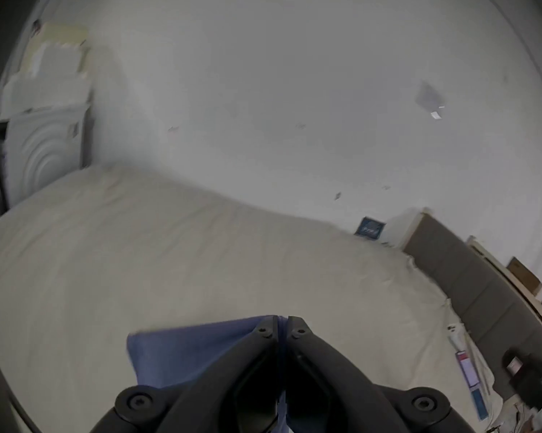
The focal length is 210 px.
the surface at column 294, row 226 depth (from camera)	0.990 metres
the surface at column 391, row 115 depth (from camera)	0.914 metres
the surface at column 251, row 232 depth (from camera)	0.812 metres
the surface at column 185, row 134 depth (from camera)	0.979 metres
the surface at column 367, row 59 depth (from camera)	0.789 metres
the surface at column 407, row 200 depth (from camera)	1.121 metres
